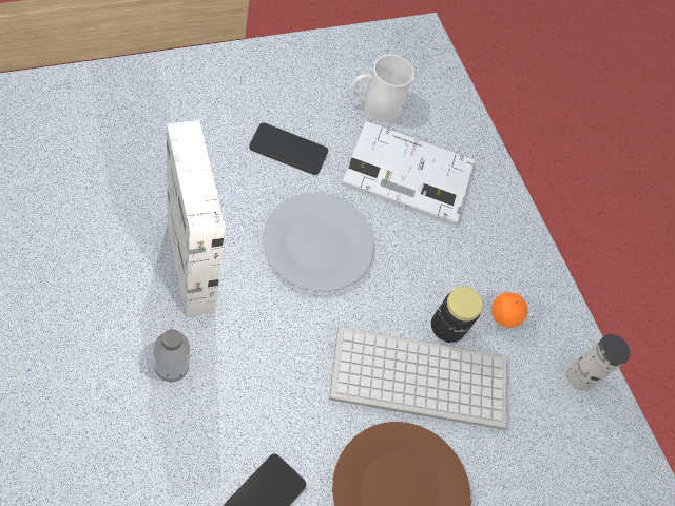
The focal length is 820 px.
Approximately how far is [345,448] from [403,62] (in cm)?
75.9

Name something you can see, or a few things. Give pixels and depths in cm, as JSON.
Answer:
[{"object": "keyboard", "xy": [419, 377], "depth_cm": 138.0}, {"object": "jar", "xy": [457, 314], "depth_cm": 135.1}, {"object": "plate", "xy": [317, 241], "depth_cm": 148.8}, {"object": "can", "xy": [598, 362], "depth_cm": 135.0}]

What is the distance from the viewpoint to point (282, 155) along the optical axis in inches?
61.44

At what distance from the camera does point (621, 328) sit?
2431 mm

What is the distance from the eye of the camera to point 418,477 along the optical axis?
1.31m

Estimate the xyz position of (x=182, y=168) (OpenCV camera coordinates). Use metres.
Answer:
(-0.222, -0.122, 1.169)

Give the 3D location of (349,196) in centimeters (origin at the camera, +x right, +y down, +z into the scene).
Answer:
(2.3, -10.7, 155.3)

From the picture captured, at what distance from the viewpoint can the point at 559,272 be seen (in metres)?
1.55

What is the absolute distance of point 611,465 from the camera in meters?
1.39

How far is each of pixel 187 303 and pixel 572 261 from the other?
5.026 ft

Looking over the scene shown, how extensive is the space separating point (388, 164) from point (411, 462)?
1.890ft

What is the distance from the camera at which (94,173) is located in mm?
1478

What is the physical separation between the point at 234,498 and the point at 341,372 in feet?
0.88

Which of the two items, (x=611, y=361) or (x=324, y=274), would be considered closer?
(x=611, y=361)

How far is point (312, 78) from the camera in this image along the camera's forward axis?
167.7 centimetres

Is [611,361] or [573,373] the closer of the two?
[611,361]

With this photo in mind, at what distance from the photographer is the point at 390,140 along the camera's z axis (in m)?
1.62
